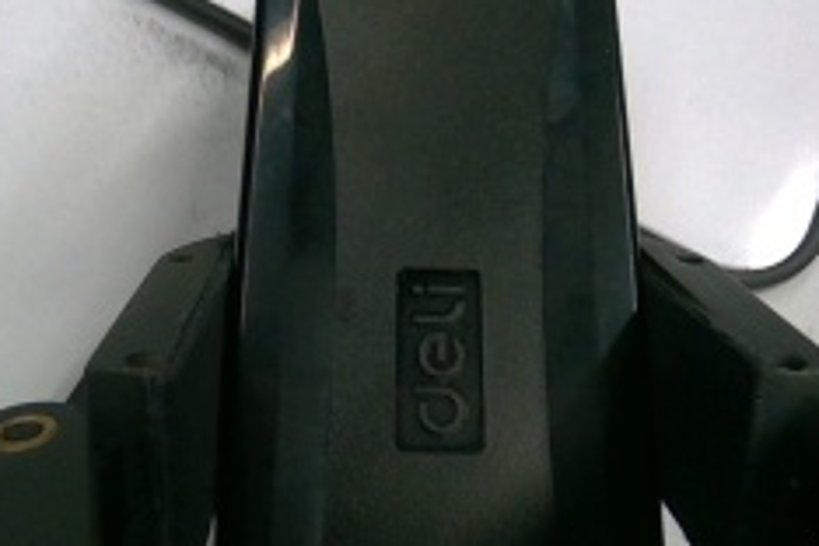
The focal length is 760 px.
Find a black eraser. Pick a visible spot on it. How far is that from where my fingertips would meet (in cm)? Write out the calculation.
Where the fingertips would meet: at (425, 295), depth ≈ 11.4 cm
Black eraser: at (432, 281), depth ≈ 8.2 cm
Ahead = object depth - fingertip depth = 8.2 - 11.4 = -3.2 cm
Right of the fingertips ≈ -0.2 cm
Down from the fingertips ≈ -0.4 cm
Total distance = √(ahead² + right² + down²) = √((-3.2)² + (-0.2)² + (-0.4)²) = 3.2 cm
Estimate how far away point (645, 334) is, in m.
0.082
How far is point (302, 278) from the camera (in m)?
0.082
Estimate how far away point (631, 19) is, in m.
0.157
